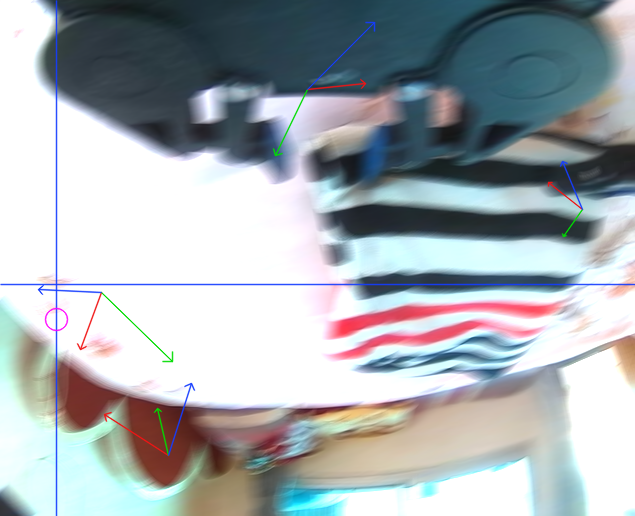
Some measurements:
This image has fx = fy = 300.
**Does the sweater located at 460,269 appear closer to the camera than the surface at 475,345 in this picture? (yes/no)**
yes

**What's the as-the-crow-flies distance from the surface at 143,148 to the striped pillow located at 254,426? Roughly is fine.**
About 1226 mm.

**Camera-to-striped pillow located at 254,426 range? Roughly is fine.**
It's 1054 mm away.

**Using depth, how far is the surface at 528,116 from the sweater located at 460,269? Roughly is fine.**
Best guess: 134 mm.

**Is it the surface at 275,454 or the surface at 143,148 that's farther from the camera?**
That would be the surface at 275,454.

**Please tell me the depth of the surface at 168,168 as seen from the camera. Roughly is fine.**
172 mm, roughly.

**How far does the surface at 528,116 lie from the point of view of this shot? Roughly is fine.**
56 mm or so.

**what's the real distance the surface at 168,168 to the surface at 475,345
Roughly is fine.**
Around 313 mm, point to point.

